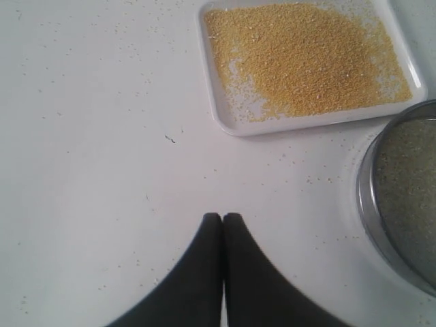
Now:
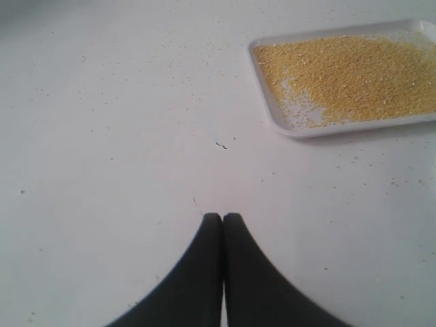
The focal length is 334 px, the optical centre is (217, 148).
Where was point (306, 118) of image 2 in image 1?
[248, 110]
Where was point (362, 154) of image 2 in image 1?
[290, 151]
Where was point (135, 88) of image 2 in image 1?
[82, 63]
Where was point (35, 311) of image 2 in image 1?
[26, 298]
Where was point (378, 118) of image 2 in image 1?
[309, 114]
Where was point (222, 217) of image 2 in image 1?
on the gripper
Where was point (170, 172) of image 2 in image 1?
[124, 168]
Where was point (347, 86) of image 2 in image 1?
[288, 75]
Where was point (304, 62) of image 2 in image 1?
[253, 38]
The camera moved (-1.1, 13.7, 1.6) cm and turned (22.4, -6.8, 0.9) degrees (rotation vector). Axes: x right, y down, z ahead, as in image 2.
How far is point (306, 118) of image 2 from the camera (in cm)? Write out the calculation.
In image 1: (248, 110)
Lens distortion: small
Corrected for the turn = (248, 110) rotated by (-22.4, 6.8, -0.9) degrees = (291, 243)
Shift in y = 243 - 118 = 125 px
Pixels from centre = 243 - 148 = 95 px
Depth = (focal length · move down - pixels from centre · move ahead) / shift = (334 · 13.7 - 95 · 1.6) / 125 = (4575.8 - 152) / 125 = 4423.8 / 125 = 35.4 cm
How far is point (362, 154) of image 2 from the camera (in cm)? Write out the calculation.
In image 1: (290, 151)
Lens distortion: small
Corrected for the turn = (290, 151) rotated by (-22.4, 6.8, -0.9) degrees = (343, 290)
Shift in y = 290 - 154 = 136 px
Pixels from centre = 290 - 148 = 142 px
Depth = (focal length · move down - pixels from centre · move ahead) / shift = (334 · 13.7 - 142 · 1.6) / 136 = (4575.8 - 227.2) / 136 = 4348.6 / 136 = 32.0 cm
